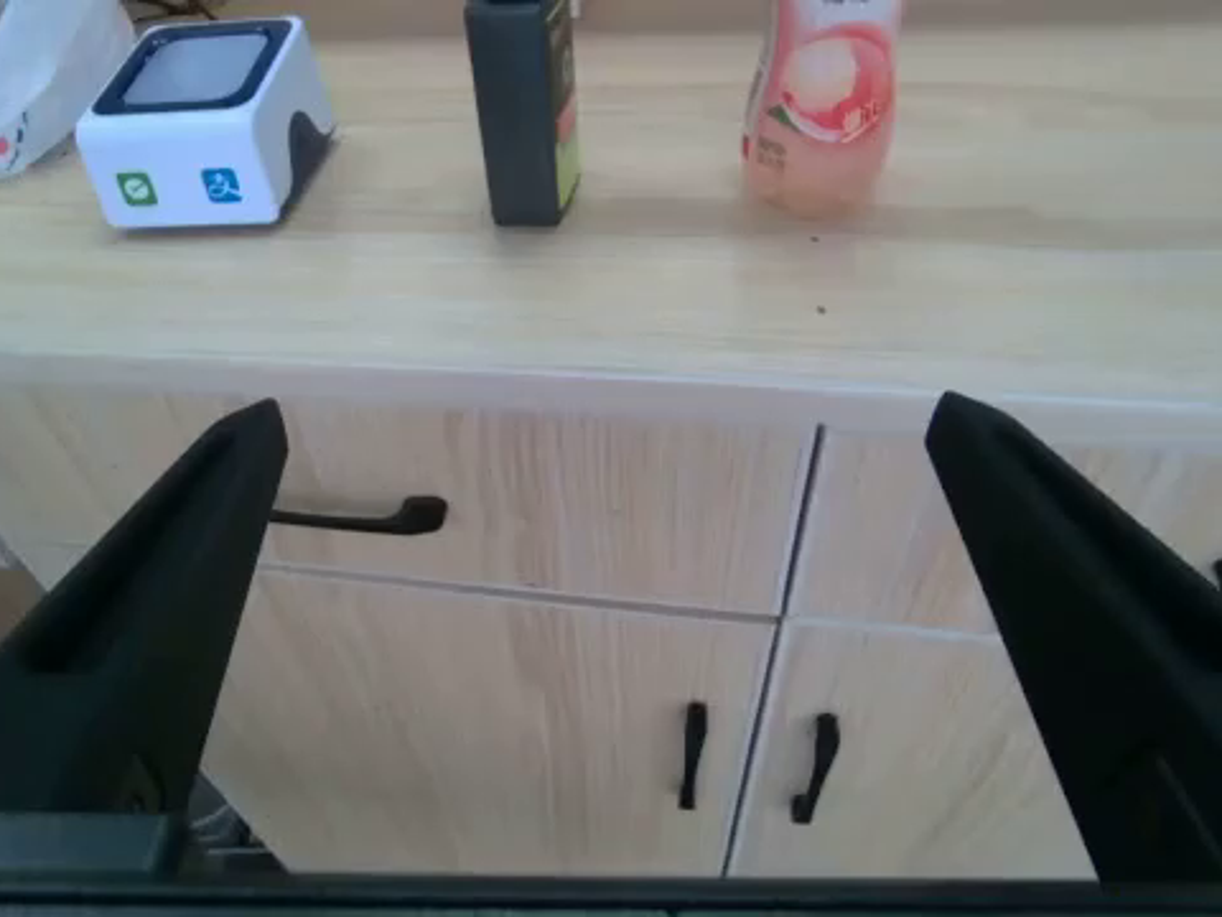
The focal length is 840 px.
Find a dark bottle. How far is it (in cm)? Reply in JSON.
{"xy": [523, 115], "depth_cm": 36.6}
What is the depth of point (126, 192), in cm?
42.0
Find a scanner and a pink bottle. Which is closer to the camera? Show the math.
Scanner: pixel (204, 126), depth ~ 39.5 cm
Pink bottle: pixel (823, 108), depth ~ 35.3 cm
Compare the depths: 35.3 < 39.5
Closer: pink bottle
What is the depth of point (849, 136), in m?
0.360
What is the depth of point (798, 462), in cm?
34.4
